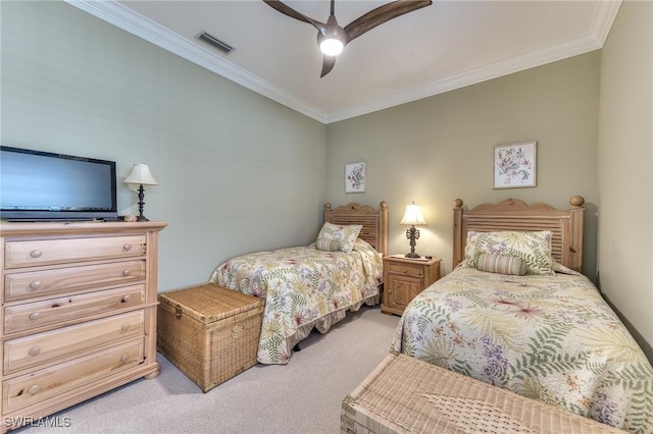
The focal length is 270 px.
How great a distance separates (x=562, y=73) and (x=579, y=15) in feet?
1.77

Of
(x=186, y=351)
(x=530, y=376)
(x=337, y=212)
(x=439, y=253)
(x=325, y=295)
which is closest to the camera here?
(x=530, y=376)

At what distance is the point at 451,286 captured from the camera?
181 centimetres

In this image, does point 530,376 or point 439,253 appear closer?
point 530,376

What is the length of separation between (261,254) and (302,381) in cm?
146

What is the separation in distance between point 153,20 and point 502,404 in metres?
3.53

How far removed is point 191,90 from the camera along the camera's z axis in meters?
2.73

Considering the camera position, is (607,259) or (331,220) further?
(331,220)

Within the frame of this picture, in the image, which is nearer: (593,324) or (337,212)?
(593,324)

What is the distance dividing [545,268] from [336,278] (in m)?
1.81

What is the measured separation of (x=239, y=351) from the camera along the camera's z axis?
2084mm

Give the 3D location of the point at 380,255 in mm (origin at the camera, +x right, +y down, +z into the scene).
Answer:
(709, 506, 3600)

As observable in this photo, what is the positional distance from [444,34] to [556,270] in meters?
2.31

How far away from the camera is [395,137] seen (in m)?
3.72

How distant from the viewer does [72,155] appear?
2.02 m

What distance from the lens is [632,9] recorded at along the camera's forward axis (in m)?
1.73

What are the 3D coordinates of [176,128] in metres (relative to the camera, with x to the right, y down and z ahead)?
(-1.45, -0.85, 2.62)

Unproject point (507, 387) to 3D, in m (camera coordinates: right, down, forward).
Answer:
(0.84, 0.80, 1.27)

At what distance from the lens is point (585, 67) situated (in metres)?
2.53

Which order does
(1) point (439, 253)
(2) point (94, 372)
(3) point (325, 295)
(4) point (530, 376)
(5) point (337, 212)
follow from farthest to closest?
(5) point (337, 212)
(1) point (439, 253)
(3) point (325, 295)
(2) point (94, 372)
(4) point (530, 376)

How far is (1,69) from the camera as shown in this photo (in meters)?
1.75

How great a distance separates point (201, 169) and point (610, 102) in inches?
142

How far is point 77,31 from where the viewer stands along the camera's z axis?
6.71ft
